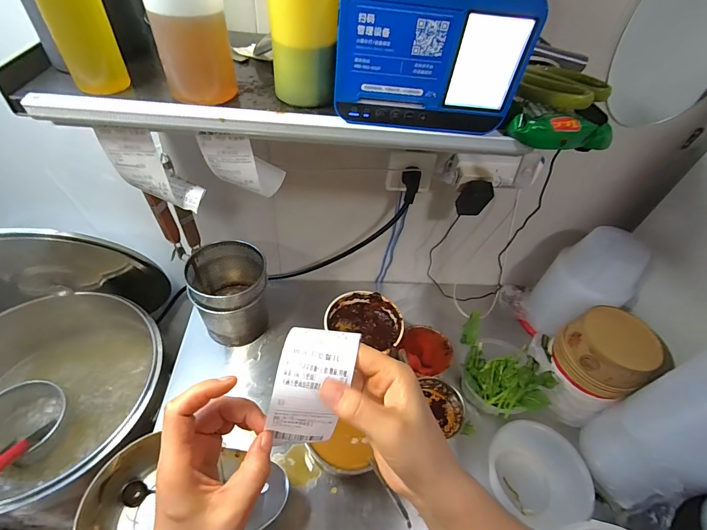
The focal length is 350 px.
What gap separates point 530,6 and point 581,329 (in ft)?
2.040

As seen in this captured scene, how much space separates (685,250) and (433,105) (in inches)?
28.50

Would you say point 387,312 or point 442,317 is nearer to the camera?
point 387,312

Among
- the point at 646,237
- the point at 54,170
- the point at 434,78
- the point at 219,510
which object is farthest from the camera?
the point at 646,237

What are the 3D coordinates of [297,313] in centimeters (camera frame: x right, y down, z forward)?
(-15.6, 13.5, 98.1)

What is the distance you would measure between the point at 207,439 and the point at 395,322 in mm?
531

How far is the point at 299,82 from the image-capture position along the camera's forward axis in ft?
1.181

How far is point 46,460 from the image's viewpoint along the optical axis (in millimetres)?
741

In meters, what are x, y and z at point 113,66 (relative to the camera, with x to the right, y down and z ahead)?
(-0.242, -0.201, 0.357)

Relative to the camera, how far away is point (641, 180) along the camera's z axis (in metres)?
0.762

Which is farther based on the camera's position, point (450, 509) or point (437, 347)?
point (437, 347)

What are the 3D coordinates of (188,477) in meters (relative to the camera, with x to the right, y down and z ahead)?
(-0.110, 0.142, 0.237)

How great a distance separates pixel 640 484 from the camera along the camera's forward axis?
0.636 metres

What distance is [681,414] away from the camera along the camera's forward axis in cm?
59.3

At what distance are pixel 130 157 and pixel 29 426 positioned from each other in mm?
770

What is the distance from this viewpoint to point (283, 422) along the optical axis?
0.902 feet

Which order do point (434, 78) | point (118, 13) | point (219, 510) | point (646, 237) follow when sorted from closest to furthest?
point (219, 510)
point (434, 78)
point (118, 13)
point (646, 237)

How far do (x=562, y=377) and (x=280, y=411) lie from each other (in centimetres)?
69.0

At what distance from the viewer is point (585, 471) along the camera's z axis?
0.603 metres

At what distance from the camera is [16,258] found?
72.4 cm

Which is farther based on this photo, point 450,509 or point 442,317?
point 442,317

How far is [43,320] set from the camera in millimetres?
791

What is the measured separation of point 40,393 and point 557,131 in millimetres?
1111
